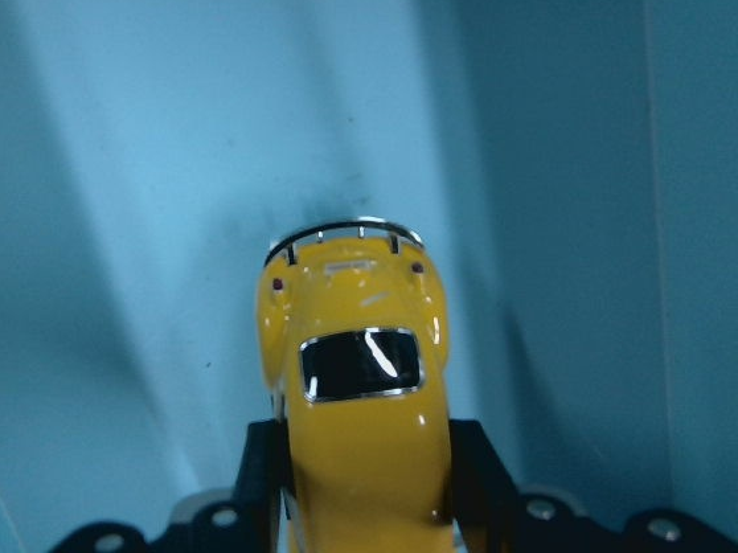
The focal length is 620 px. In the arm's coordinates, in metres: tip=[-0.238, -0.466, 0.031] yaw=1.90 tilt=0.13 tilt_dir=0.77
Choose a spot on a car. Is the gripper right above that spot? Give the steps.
Car: at (355, 406)
Where the gripper would land: (362, 457)
Error right in the image ~ -0.004 m
Error up in the image ~ 0.026 m
Image right, in the arm's axes = (cos(yaw), sin(yaw)) = (cos(1.90), sin(1.90)) = (-0.323, 0.946)
Image up, in the arm's axes = (-sin(yaw), cos(yaw)) = (-0.946, -0.323)
Move = error right * image right + error up * image up = -0.004 * (-0.323, 0.946) + 0.026 * (-0.946, -0.323) = (-0.023, -0.012) m
Goal = tip + move = (-0.238, -0.466) + (-0.023, -0.012) = (-0.261, -0.478) m
Distance to move = sqrt((-0.023)**2 + (-0.012)**2) = 0.026 m
Lined up (within 0.02 m)? 0.026 >= 0.02, so no
